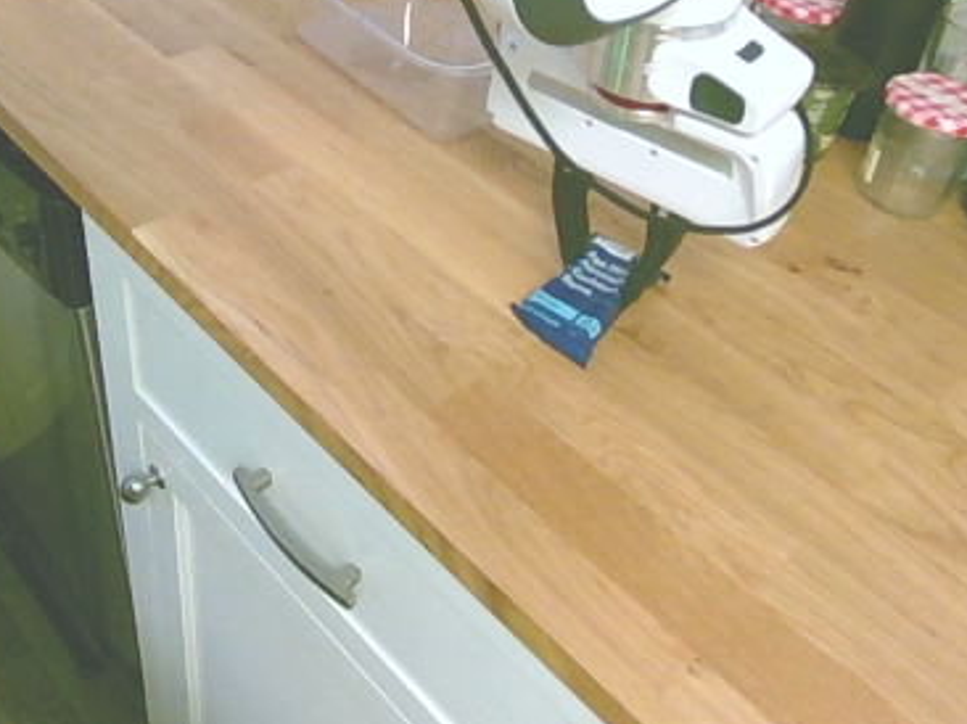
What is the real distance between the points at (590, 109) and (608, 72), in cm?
5.9
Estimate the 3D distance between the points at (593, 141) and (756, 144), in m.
0.111
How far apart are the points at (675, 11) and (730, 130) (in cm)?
7.1
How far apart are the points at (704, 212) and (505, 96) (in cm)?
14.6
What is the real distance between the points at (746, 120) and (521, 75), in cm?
15.6
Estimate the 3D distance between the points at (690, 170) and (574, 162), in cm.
8.7
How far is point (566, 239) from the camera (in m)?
0.687
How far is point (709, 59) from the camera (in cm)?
53.3
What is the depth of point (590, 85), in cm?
59.7
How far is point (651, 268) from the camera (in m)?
0.649
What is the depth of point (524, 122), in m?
0.652
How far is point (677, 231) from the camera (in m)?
0.623
